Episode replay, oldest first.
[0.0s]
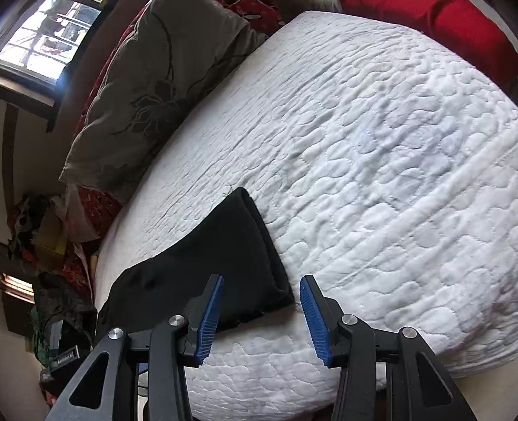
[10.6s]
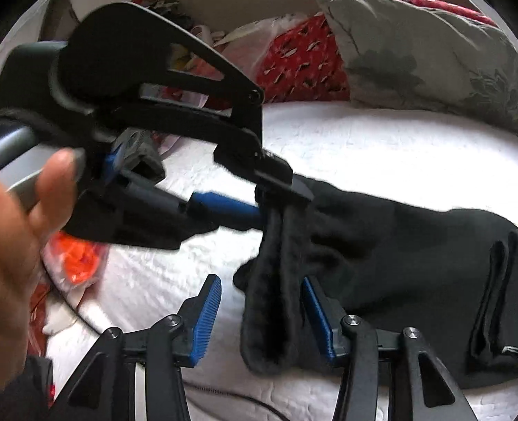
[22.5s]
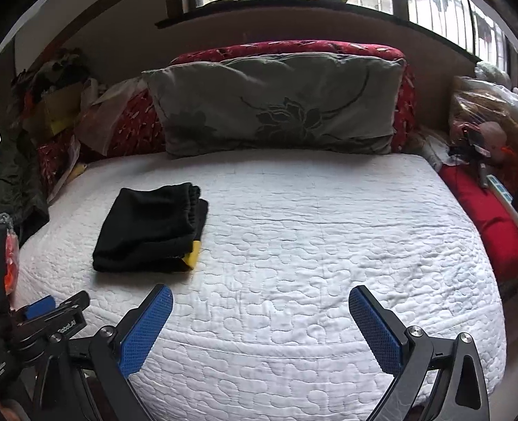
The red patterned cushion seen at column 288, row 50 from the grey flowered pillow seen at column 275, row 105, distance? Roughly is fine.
My estimate is 7 inches.
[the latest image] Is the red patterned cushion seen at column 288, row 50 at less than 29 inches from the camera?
yes
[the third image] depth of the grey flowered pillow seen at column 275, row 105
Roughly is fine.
The depth is 18 inches.
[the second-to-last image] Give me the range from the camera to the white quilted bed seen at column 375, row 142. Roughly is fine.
10 inches, roughly.
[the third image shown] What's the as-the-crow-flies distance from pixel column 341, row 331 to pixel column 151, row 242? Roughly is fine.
About 10 inches.
